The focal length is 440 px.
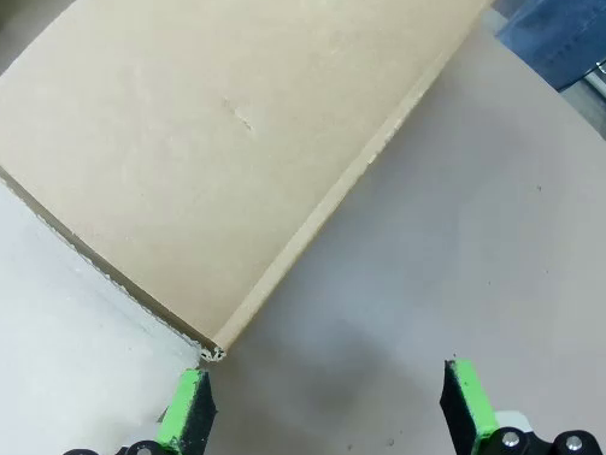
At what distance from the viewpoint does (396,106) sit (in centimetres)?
16.7

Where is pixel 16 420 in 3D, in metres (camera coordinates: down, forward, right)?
(0.075, 0.135, -0.115)

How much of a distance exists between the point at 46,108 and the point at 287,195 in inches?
3.53

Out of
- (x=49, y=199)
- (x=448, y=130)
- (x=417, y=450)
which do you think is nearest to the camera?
(x=49, y=199)

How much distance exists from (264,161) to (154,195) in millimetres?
39

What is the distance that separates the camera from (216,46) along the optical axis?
5.69 inches

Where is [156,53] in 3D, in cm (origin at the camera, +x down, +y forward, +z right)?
(-6.1, 13.8, -5.1)

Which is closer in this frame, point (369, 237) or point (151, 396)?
point (151, 396)

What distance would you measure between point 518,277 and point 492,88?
0.145 m

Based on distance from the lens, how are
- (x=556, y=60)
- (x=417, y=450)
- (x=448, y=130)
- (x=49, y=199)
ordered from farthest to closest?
(x=556, y=60) → (x=448, y=130) → (x=417, y=450) → (x=49, y=199)

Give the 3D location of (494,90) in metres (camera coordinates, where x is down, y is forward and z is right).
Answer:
(-0.107, 0.304, 0.147)

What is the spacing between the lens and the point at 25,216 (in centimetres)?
14.8

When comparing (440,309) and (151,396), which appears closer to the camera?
(151,396)

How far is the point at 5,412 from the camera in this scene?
0.442 ft

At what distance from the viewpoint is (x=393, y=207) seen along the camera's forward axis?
0.273 meters

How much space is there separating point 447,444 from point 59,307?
0.781ft

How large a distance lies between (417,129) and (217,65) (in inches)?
7.07

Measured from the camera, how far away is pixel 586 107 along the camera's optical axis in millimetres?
1433

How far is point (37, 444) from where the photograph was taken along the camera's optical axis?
5.30 inches

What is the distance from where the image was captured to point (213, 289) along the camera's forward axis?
0.469 ft

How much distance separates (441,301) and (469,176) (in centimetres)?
8.9

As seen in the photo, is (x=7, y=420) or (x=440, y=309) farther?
(x=440, y=309)

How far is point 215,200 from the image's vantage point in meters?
0.144
